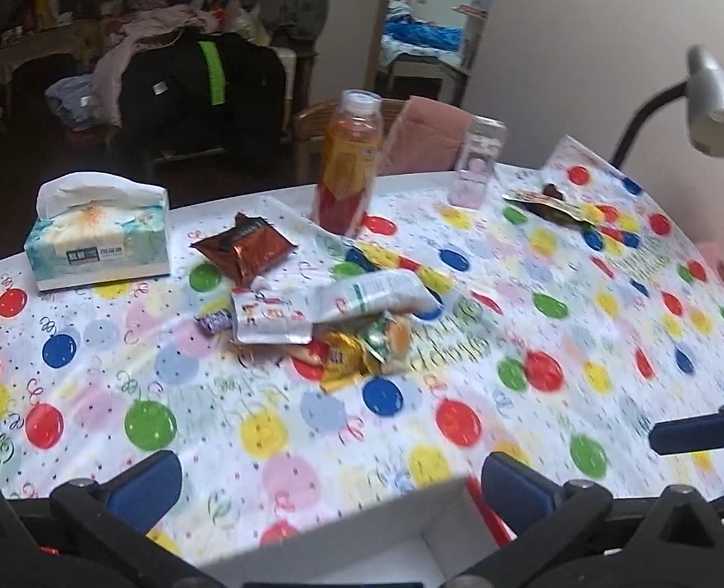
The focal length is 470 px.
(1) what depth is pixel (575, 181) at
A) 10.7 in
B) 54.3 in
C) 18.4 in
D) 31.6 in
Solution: D)
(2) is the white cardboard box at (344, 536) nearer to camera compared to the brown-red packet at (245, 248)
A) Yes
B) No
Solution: A)
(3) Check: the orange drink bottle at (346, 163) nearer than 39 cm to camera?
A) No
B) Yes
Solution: A)
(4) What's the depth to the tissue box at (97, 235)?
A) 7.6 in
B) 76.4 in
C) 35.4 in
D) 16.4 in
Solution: D)
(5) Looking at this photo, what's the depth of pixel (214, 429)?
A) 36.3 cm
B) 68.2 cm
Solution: A)
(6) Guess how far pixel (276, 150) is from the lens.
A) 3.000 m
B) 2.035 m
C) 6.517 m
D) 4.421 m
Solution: B)
